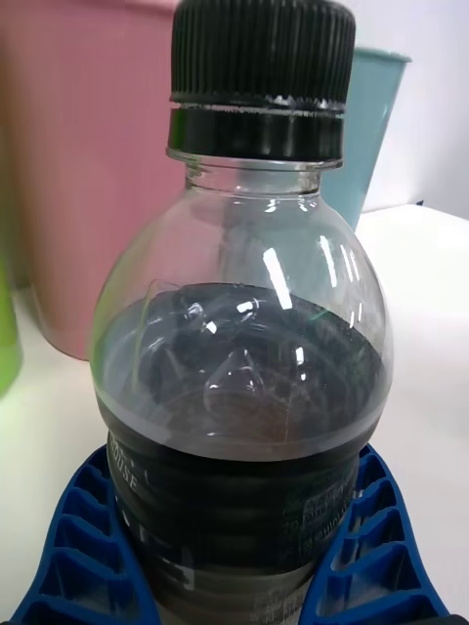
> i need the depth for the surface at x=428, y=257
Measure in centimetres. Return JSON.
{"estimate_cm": 54.8}
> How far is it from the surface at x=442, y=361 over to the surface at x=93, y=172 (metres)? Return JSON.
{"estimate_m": 0.313}
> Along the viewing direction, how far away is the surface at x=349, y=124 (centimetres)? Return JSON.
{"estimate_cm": 29.9}
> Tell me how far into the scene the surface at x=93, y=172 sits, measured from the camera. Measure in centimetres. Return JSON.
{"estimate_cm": 21.3}
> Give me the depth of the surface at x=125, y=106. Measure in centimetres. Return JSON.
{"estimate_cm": 19.6}
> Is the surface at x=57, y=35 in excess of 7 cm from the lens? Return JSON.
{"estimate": true}
